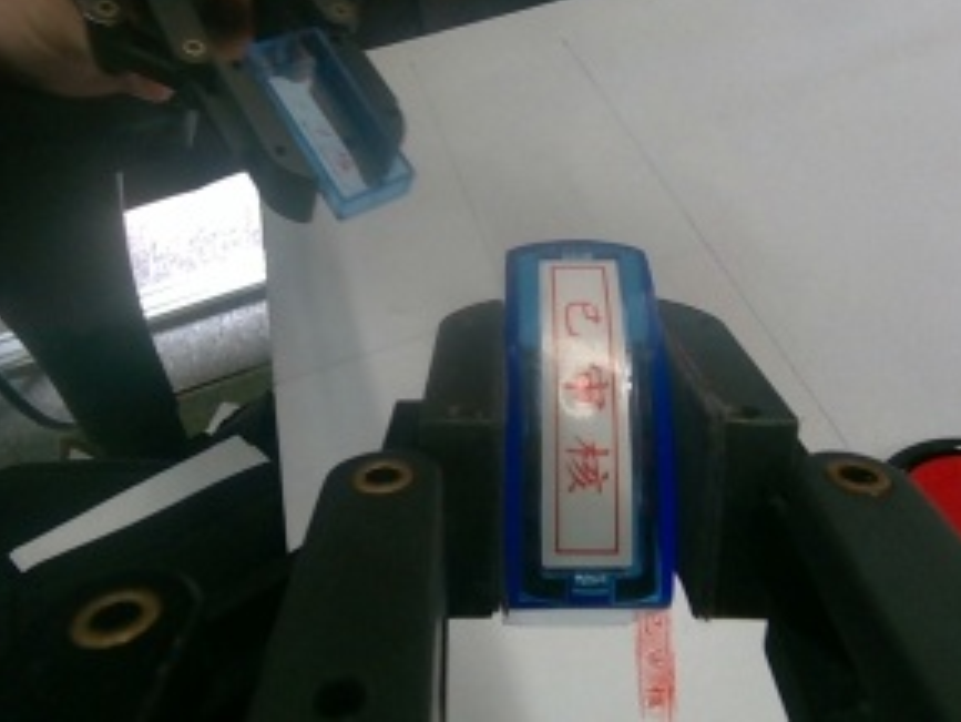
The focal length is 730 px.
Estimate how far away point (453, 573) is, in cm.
7.9
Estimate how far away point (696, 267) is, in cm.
31.6
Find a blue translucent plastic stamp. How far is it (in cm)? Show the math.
Pixel: (586, 370)
Opposite edges: (588, 244), (588, 607)
Size in the image = 607 - 244 = 363 px
True size ~ 4.7 cm
Depth = focal length * true size / size in the image = 730 * 4.7 / 363 = 9.5 cm
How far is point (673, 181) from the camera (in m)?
0.353
